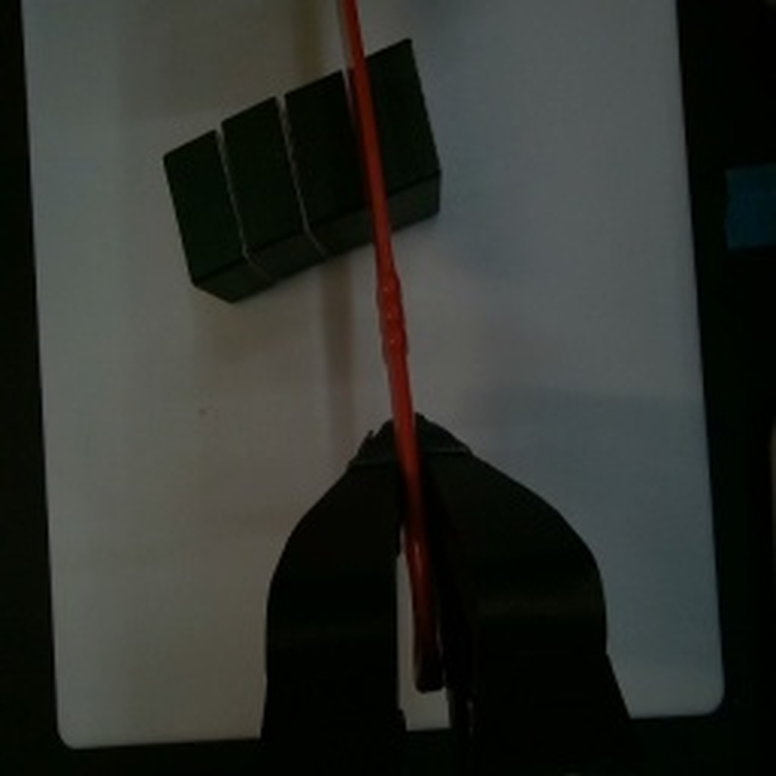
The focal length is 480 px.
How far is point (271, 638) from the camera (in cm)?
7.1
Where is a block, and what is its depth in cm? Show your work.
Location: (207, 228)
Opposite edges: (180, 232), (235, 212)
Span in the image = √((235 - 180)² + (232 - 212)²) = 59 px
Actual span ≈ 1.9 cm
Distance = focal length · actual span / span in the image = 480 · 1.9 / 59 = 15.5 cm
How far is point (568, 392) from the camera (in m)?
0.189
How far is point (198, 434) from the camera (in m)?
0.196
